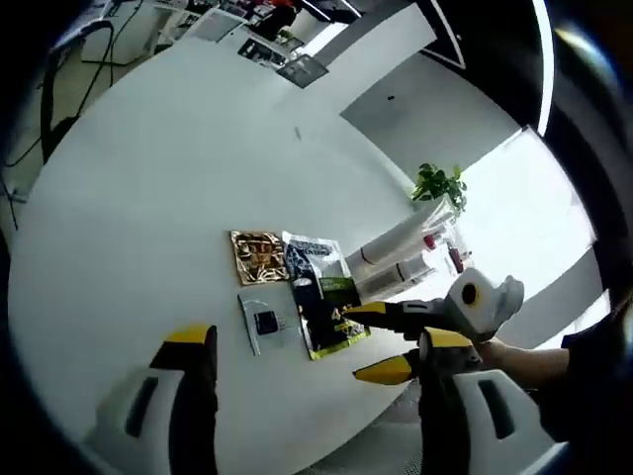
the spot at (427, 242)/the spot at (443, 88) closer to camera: The spot at (427, 242).
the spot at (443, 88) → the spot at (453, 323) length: 142.1 inches.
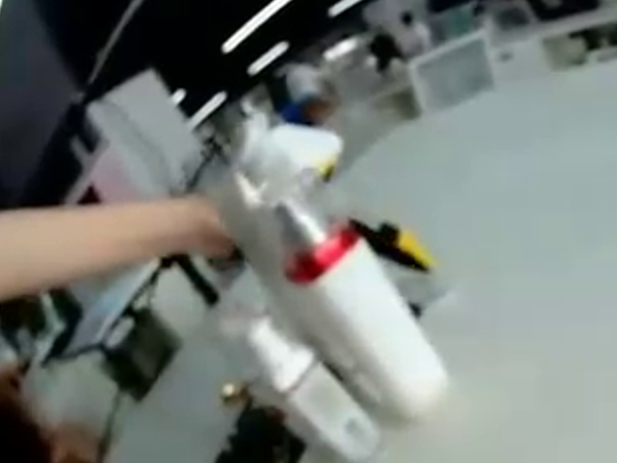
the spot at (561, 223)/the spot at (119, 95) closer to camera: The spot at (561, 223).
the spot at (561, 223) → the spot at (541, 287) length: 3.5 inches.
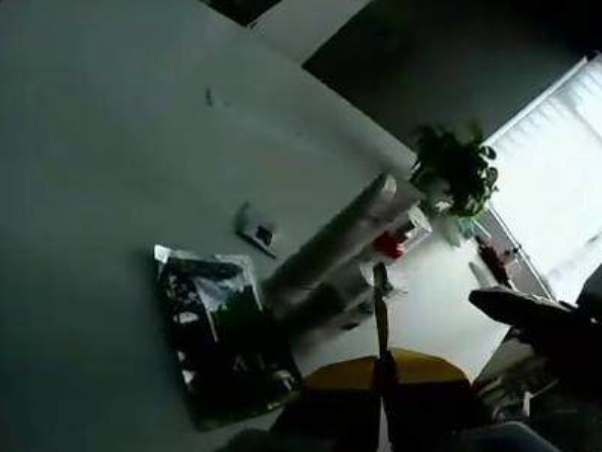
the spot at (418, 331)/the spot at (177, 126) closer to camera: The spot at (177, 126).
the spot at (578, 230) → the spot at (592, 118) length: 38.4 inches.
